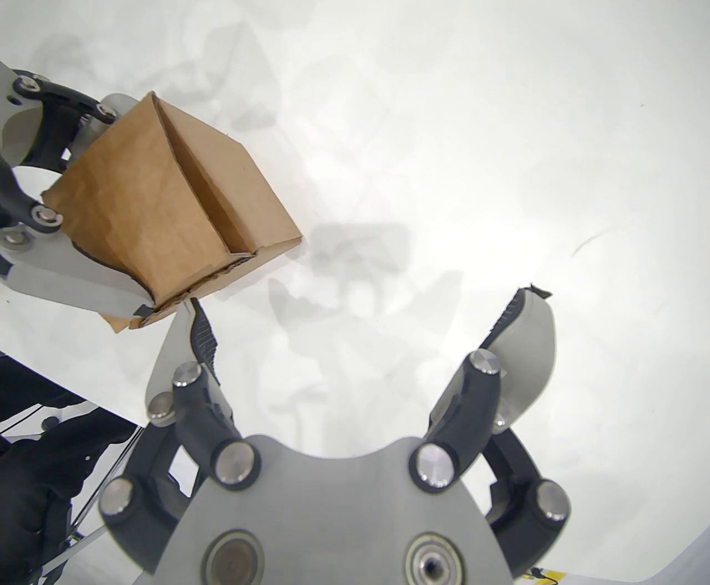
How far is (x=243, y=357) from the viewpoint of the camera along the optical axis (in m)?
0.224

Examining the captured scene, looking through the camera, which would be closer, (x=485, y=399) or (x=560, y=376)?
(x=485, y=399)

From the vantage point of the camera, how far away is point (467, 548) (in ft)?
0.151

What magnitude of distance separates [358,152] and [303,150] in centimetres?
3.8

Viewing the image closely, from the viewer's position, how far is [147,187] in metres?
0.109

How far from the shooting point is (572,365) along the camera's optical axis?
19.5 cm

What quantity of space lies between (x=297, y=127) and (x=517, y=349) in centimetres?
18.0

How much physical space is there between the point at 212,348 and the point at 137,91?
205 millimetres

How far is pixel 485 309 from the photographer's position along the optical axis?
0.193 metres

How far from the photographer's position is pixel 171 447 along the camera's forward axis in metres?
0.077

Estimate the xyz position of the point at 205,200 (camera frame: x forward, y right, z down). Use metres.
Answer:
(0.112, -0.057, -0.035)

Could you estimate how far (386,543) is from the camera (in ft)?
0.156

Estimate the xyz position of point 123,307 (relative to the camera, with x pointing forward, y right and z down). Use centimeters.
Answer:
(10.6, -8.7, 0.9)

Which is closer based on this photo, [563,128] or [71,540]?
[563,128]

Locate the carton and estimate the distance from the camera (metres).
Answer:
[167, 211], 0.109 metres

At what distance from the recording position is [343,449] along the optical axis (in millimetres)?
237

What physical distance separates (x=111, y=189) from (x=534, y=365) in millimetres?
172

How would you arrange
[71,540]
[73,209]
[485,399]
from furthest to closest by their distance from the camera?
[71,540] > [73,209] > [485,399]
